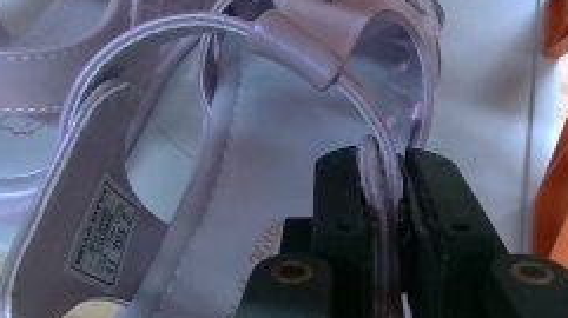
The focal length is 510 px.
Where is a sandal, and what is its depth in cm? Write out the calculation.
Pixel: (328, 10)
Edges: (22, 228), (436, 40)
Span in the image = √((436 − 22)² + (228 − 40)²) = 455 px
Physical span ≈ 9.3 cm
Depth = focal length × physical span / span in the image = 510 × 9.3 / 455 = 10.4 cm
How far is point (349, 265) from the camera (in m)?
0.075
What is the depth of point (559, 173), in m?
0.151
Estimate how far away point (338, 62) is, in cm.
9.3
